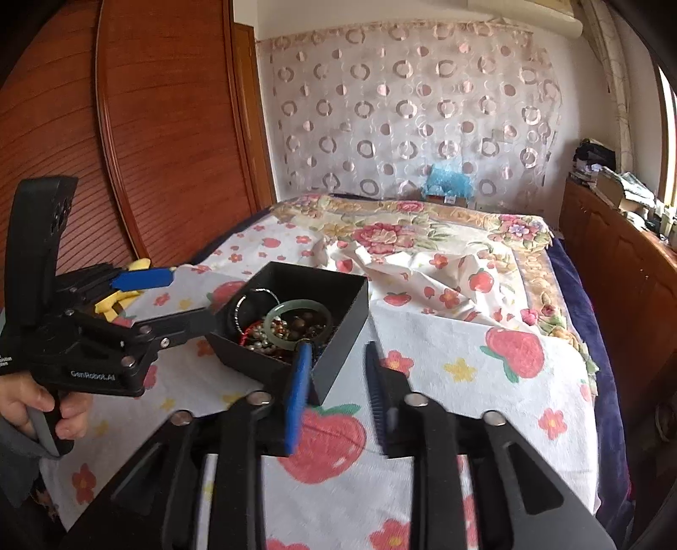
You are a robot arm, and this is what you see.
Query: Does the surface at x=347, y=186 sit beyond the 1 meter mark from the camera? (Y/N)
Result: Y
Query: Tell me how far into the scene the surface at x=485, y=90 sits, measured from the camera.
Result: 1.19 meters
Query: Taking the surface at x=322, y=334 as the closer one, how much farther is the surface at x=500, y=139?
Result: 1.12 meters
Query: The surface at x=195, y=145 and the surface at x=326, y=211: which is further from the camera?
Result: The surface at x=326, y=211
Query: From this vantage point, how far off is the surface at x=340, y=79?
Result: 1.52 meters
